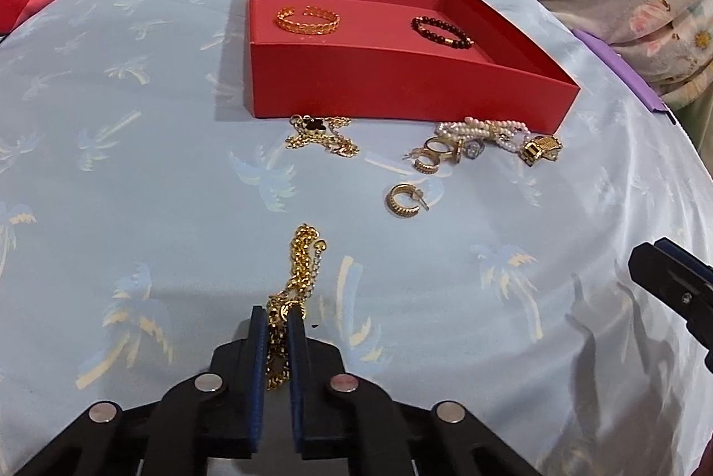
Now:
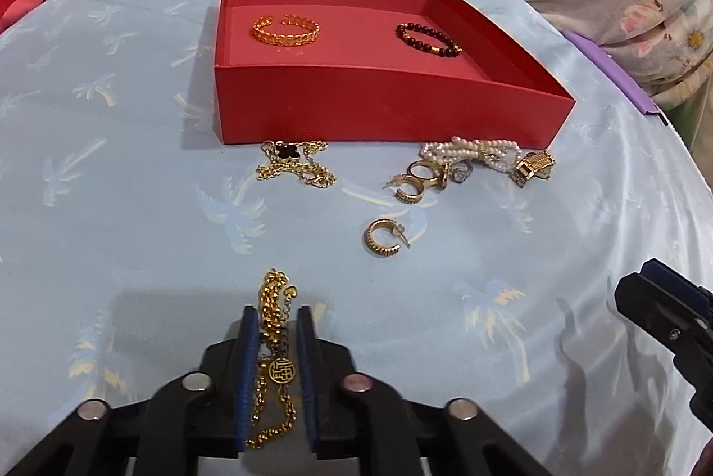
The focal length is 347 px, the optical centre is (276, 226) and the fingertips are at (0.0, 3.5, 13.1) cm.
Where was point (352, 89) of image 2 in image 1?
[374, 69]
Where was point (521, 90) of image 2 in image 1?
[528, 75]
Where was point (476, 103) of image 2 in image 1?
[488, 89]
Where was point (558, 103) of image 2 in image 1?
[564, 90]
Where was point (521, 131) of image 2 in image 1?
[530, 117]
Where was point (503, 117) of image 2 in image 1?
[513, 103]
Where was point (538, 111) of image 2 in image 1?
[546, 97]
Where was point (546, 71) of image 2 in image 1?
[555, 63]
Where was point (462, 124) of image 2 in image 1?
[474, 107]
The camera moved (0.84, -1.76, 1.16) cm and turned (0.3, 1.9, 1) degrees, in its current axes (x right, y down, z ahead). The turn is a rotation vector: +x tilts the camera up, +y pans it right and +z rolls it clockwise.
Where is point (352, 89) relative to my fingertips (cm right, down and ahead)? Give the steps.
Same point in image 1: (374, 69)
Lens distortion: too large to triangulate
Estimated depth ~ 16.0 cm
Right of the camera ~ 3.8 cm
Down from the camera ~ -6.8 cm
From the fingertips = (right, down, depth) - fingertips = (3.8, -6.8, 16.0) - (0.0, 3.5, 13.1) = (3.8, -10.3, 2.9) cm
Would closing now pinch that exact spot? no
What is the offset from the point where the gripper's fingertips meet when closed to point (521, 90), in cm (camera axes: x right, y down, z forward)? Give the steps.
Same point in image 1: (528, 75)
Lens distortion: too large to triangulate
Estimated depth ~ 16.3 cm
Right of the camera ~ 15.2 cm
Down from the camera ~ -8.4 cm
From the fingertips = (right, down, depth) - fingertips = (15.2, -8.4, 16.3) - (0.0, 3.5, 13.1) = (15.2, -11.9, 3.2) cm
Would closing now pinch that exact spot? no
